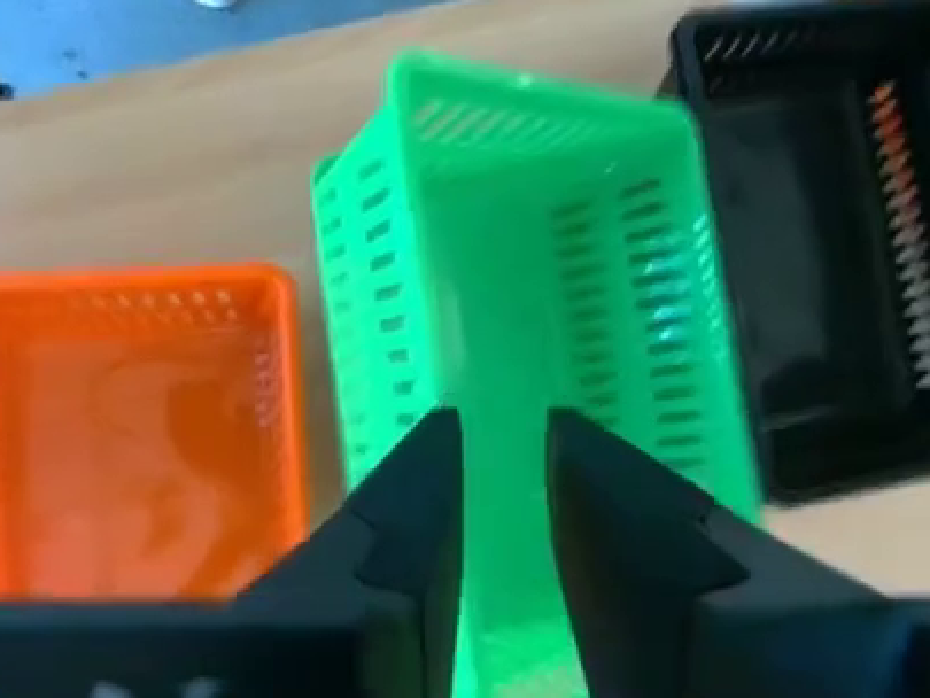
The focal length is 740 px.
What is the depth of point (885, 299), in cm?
29.6
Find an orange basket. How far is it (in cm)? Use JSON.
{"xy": [76, 464], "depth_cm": 24.8}
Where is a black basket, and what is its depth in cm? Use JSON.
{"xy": [846, 92], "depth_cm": 29.6}
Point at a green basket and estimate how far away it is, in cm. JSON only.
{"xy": [520, 265], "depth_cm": 25.9}
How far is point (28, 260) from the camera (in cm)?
25.1
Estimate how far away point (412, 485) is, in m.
0.081
